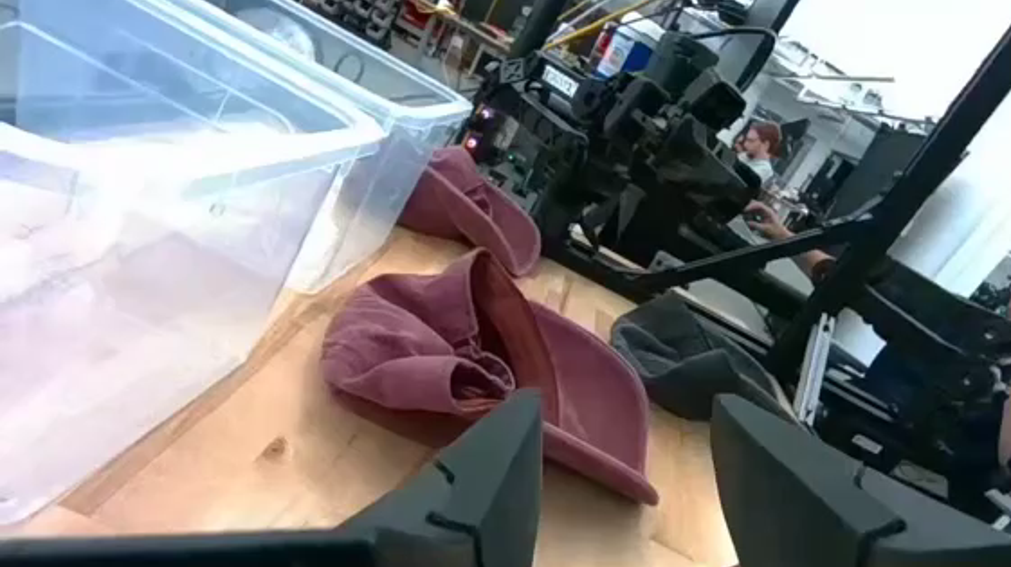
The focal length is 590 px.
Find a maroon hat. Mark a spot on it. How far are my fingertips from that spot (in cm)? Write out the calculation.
Where the fingertips would meet: at (635, 416), depth ≈ 11.0 cm
Maroon hat: at (442, 342), depth ≈ 37.8 cm
Ahead = object depth − fingertip depth = 37.8 − 11.0 = 26.8 cm
Right of the fingertips ≈ -10.0 cm
Down from the fingertips ≈ -0.1 cm
Straight-line distance = √(ahead² + right² + down²) = √(26.8² + (-10.0)² + (-0.1)²) = 28.6 cm
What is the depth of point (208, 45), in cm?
32.6
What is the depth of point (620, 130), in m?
0.622
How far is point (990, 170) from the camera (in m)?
3.575
